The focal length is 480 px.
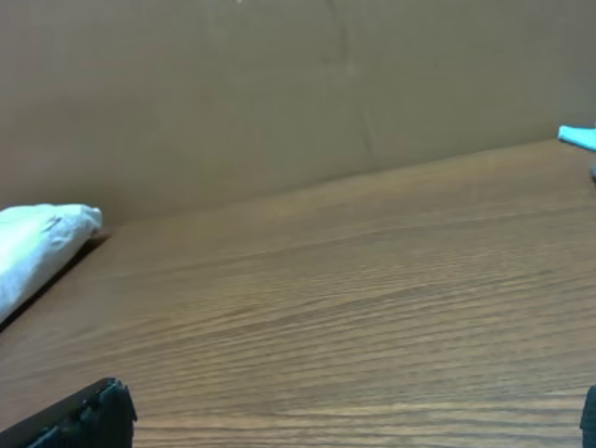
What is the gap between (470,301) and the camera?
361mm

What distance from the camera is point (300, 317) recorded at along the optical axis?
41.8cm

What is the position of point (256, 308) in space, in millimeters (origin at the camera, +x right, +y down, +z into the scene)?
(-37, 78, 452)

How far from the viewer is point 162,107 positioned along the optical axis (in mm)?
659

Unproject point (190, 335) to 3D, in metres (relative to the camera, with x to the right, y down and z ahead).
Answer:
(-0.095, 0.101, 0.450)

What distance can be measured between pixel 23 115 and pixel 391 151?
0.509m

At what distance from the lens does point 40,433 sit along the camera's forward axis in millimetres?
74

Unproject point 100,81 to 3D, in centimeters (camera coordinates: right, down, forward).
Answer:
(-25.2, -18.4, 65.8)

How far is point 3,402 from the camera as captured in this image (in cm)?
45.9

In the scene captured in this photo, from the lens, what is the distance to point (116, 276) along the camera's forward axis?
614 mm

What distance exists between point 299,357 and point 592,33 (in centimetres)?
46.8

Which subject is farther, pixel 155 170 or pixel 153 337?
pixel 155 170

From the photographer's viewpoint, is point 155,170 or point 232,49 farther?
point 155,170

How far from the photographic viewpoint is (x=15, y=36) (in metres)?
0.650

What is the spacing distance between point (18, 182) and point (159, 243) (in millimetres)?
285

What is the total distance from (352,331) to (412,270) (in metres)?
0.084

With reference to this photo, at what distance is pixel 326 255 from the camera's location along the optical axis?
49.3cm

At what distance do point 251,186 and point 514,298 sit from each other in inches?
16.77

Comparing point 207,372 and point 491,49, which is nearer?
point 207,372

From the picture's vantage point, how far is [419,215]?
1.639 ft

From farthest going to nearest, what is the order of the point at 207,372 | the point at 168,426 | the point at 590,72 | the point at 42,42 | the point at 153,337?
1. the point at 42,42
2. the point at 590,72
3. the point at 153,337
4. the point at 207,372
5. the point at 168,426

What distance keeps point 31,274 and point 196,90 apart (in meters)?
0.300

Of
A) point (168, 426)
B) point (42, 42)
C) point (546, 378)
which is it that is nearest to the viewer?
point (546, 378)
